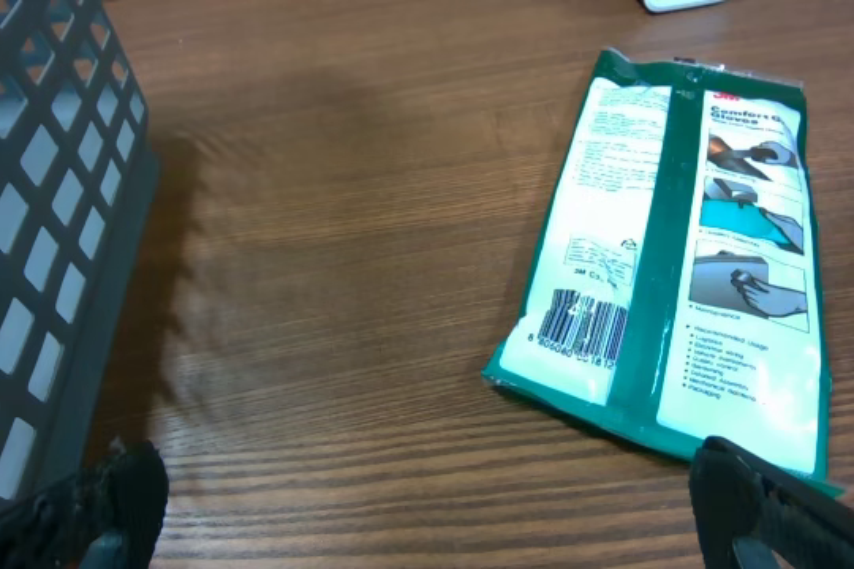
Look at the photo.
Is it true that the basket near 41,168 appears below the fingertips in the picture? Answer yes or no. No.
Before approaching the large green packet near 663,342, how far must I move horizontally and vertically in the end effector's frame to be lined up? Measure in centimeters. Move 10.3 centimeters to the right and 5.0 centimeters down.
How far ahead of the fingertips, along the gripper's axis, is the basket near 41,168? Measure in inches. 5.5 inches ahead.
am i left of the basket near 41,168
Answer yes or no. no
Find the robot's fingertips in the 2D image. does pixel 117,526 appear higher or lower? In the 2D image, pixel 117,526 appears lower than the robot's fingertips.
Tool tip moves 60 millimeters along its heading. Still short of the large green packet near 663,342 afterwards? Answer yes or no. yes
